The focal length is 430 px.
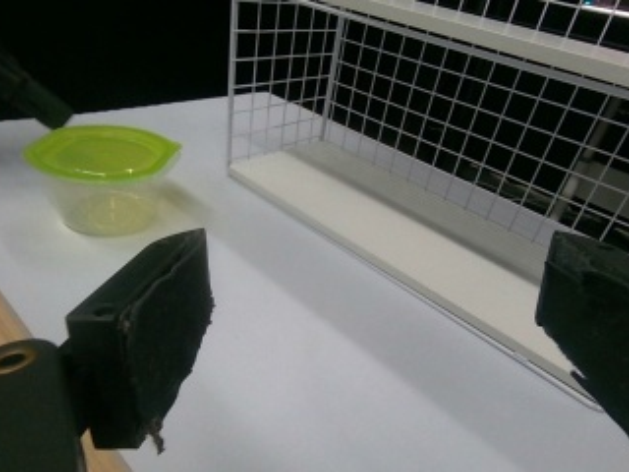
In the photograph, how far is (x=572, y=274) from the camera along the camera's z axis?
82mm

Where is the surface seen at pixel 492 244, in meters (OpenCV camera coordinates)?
(0.172, 0.009, 0.405)

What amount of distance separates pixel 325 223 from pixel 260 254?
7.0 centimetres

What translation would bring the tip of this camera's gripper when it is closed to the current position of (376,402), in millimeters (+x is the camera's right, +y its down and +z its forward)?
(24, 95, 146)

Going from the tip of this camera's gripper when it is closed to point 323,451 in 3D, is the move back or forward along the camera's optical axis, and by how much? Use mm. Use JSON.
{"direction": "forward", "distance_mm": 116}

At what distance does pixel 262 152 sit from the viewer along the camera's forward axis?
21.14 inches

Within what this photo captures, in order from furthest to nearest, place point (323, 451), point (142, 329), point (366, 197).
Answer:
point (366, 197), point (323, 451), point (142, 329)

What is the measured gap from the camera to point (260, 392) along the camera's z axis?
0.830ft

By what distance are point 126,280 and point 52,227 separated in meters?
0.330

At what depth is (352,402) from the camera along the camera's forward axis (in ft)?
0.840

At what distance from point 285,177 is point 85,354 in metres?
0.401

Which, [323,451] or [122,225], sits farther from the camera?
[122,225]

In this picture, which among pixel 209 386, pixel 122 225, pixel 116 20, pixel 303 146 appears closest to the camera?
pixel 209 386

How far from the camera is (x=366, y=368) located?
278 millimetres

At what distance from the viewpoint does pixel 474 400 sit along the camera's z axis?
269mm

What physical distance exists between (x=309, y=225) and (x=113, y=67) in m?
0.529

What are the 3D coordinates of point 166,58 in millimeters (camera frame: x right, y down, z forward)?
(-262, -315, 765)

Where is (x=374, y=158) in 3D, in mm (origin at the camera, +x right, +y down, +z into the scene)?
(81, -104, 571)

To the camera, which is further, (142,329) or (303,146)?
(303,146)

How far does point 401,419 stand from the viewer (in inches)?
9.86

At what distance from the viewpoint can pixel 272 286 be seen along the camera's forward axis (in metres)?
0.334

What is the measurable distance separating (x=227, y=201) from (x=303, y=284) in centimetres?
13.8

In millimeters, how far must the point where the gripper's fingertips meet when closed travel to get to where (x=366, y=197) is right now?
343

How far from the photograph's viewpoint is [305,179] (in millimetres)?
463

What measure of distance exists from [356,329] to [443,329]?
2.68 inches

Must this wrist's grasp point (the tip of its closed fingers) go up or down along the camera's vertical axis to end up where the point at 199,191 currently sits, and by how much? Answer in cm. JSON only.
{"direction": "up", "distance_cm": 5.1}

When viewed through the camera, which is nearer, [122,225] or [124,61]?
[122,225]
